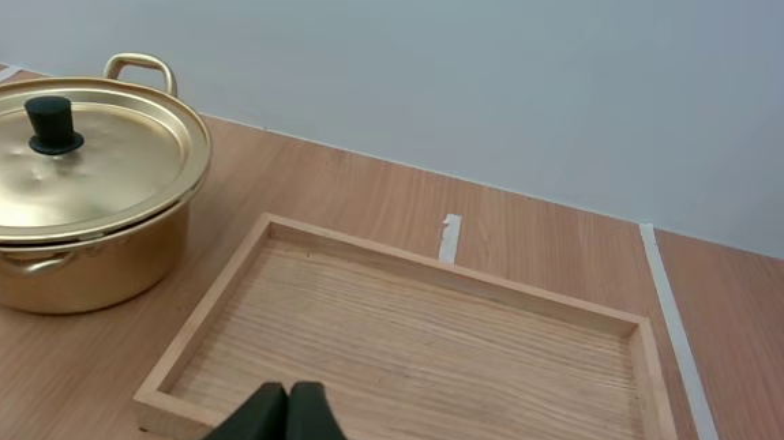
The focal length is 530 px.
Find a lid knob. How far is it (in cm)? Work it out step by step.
Location: (49, 113)
Opposite edges: (51, 96), (58, 154)
Apparent size = sqrt((58 - 51)^2 + (154 - 96)^2) = 58 px
Actual size ≈ 3.1 cm
Distance from the camera = focal length * actual size / apparent size = 530 * 3.1 / 58 = 28.3 cm
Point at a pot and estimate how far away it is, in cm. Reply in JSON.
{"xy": [55, 183], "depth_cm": 27.6}
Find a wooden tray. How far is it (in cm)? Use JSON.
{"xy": [503, 401], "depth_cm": 29.0}
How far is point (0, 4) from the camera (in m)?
0.48
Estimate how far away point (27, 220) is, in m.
0.26
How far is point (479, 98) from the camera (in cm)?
42.7
